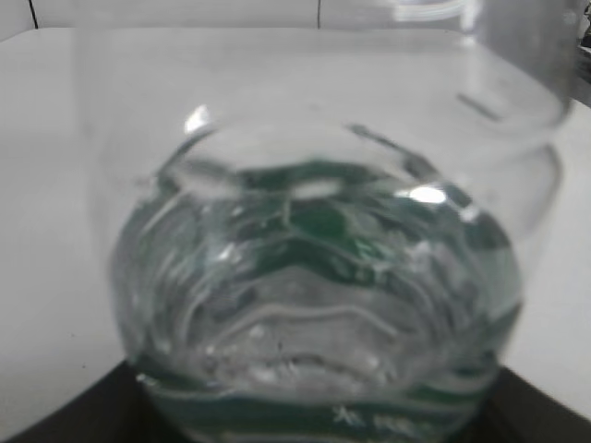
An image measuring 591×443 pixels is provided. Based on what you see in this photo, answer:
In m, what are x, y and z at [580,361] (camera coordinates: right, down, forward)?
(0.102, 0.055, 0.163)

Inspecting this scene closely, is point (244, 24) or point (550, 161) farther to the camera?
point (244, 24)

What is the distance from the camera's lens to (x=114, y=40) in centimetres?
58.5

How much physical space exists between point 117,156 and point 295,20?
0.48 meters

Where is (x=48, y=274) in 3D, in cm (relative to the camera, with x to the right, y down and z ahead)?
(-10.9, 3.0, 20.2)

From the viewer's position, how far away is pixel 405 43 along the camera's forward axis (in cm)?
63.0

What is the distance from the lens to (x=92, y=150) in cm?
30.9

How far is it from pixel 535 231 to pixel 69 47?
544mm

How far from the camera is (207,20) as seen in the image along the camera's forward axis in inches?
26.72

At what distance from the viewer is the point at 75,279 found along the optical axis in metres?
0.20

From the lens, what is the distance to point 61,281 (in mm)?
198

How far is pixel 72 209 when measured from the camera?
247 millimetres

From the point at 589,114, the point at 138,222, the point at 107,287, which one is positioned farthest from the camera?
the point at 589,114

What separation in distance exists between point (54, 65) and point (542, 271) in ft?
1.61

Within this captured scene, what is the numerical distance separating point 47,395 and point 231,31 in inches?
24.21

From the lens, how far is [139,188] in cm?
26.6

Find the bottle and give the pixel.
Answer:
[314, 305]
